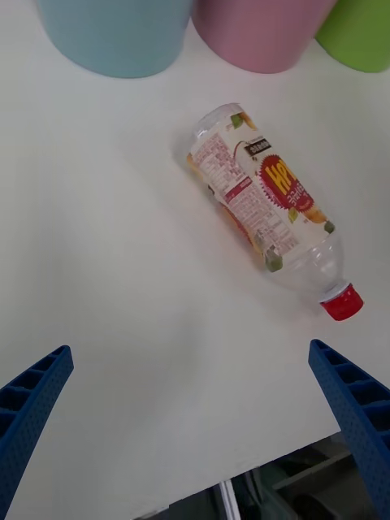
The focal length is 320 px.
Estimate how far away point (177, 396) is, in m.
0.261
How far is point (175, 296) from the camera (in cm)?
28.1
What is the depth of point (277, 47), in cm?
34.5
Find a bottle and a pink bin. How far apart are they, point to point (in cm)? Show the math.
Bottle: at (292, 240), depth ≈ 25.9 cm
Pink bin: at (271, 36), depth ≈ 33.2 cm
Offset in the image plane ≈ 21.9 cm
Depth offset = 33.2 − 25.9 = 7.3 cm
Total distance = √(offset in the image plane² + depth offset²) = √(21.9² + 7.3²) = 23.1 cm
